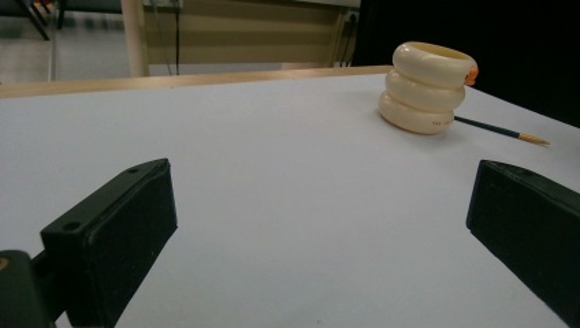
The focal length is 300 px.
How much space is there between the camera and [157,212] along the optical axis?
0.08m

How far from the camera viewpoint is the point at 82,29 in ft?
9.07

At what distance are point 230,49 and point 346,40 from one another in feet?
2.41

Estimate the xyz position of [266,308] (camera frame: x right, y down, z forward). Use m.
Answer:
(-0.013, 0.081, 0.166)

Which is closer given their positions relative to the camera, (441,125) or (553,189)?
(553,189)

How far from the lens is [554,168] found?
1.208 feet

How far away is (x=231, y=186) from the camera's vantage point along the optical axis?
0.816 feet

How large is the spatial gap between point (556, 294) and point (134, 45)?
1.75 m

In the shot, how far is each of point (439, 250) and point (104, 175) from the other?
0.27m

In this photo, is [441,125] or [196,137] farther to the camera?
[441,125]

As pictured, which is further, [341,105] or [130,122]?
[341,105]

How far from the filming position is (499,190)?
8.2 centimetres

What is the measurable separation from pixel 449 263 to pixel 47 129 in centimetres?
36.0

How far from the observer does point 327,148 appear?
32.9 centimetres

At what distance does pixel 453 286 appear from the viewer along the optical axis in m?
0.20

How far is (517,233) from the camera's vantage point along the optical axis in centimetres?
7.7

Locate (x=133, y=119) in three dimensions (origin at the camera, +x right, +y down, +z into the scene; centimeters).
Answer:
(-16.6, -4.7, 31.2)

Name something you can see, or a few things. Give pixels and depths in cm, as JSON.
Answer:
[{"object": "small orange knob", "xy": [471, 75], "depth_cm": 34.7}, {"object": "gold ferrule", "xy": [528, 138], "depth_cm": 42.8}]
